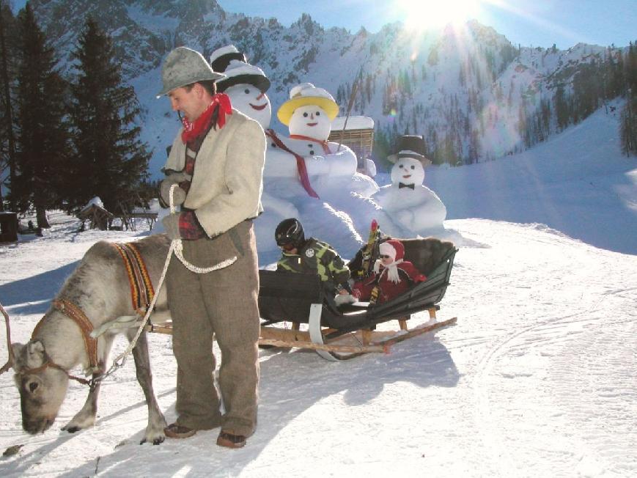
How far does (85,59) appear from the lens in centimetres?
2520

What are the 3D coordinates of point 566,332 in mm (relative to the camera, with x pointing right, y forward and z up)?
(2501, 5506, -941)

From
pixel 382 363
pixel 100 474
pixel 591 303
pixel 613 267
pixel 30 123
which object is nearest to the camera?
pixel 100 474

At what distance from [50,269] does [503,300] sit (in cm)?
806

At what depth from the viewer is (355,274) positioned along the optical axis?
20.6ft

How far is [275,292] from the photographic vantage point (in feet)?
15.2

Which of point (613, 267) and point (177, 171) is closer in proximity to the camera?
point (177, 171)

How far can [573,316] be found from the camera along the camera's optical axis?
6232 millimetres

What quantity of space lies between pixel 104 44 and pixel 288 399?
25.7 metres

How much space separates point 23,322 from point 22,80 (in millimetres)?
23953

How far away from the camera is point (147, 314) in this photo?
127 inches

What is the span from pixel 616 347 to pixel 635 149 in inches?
1626

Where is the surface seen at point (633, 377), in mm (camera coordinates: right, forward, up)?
(2391, 4150, -1054)

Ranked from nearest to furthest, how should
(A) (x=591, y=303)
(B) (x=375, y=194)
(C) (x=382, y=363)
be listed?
(C) (x=382, y=363) → (A) (x=591, y=303) → (B) (x=375, y=194)

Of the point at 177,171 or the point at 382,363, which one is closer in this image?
the point at 177,171

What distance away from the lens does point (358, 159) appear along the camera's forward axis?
18985mm

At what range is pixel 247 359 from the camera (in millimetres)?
3211

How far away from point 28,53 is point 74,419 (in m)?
28.1

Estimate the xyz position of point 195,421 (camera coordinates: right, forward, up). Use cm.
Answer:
(-76, 339, -113)

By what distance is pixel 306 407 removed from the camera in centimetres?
384

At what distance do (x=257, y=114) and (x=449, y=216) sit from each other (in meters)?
16.5

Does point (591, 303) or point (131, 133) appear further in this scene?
point (131, 133)

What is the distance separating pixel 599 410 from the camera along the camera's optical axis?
355 centimetres
